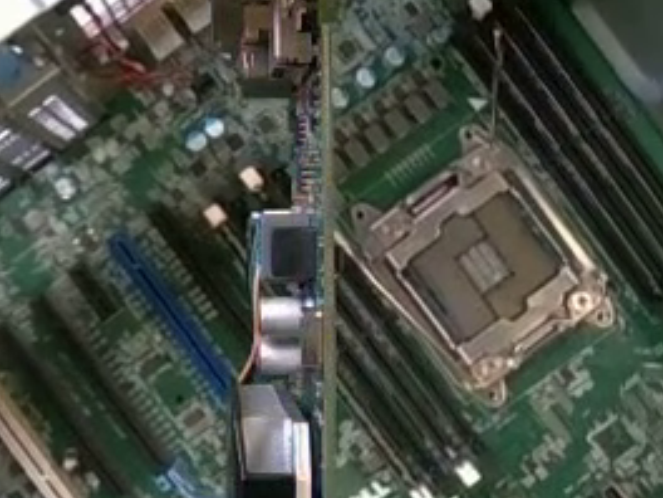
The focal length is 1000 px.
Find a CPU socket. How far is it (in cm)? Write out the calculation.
Location: (475, 255)
Edges: (424, 185), (537, 348)
Size in pixels = √((537 - 424)² + (348 - 185)²) = 198 px
True size ≈ 8.2 cm
Depth = focal length · true size / size in pixels = 1000 · 8.2 / 198 = 41.4 cm
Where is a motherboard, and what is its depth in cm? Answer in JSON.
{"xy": [571, 363], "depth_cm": 41.1}
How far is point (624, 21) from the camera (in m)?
0.384
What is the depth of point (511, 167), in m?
0.408
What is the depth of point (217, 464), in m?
0.416
